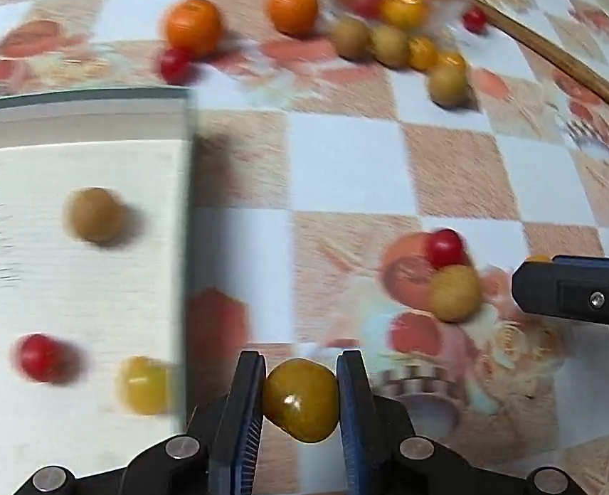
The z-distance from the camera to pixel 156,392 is 6 inches.
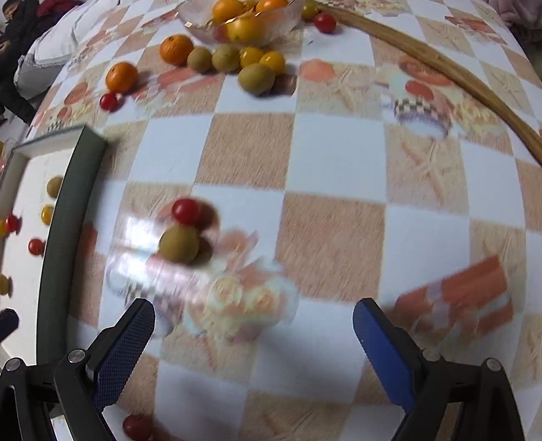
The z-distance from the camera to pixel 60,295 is 6 inches.
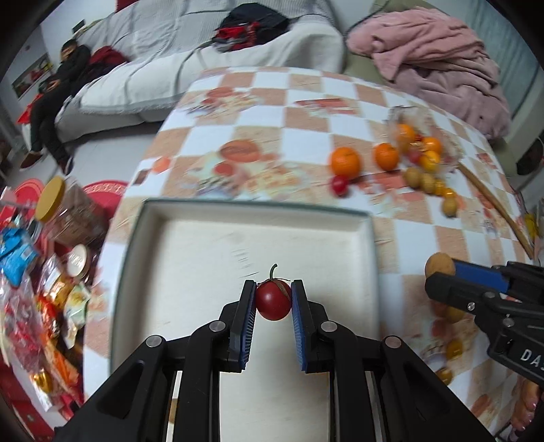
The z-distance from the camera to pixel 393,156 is 9 inches.
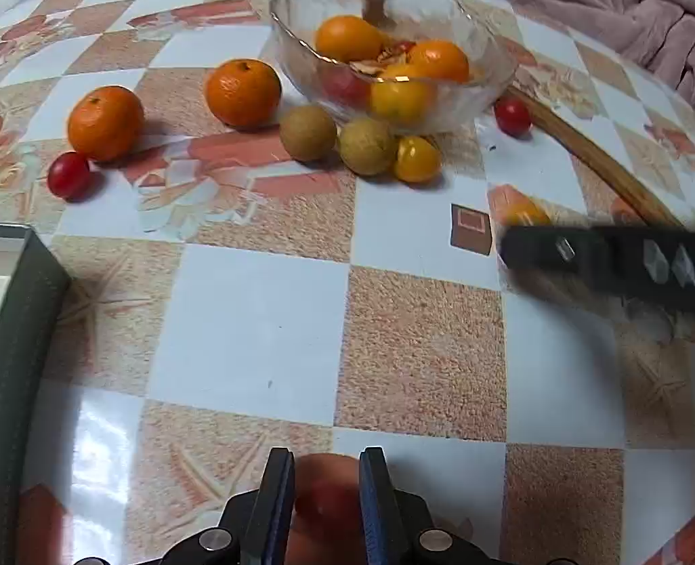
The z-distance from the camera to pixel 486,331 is 6 inches.
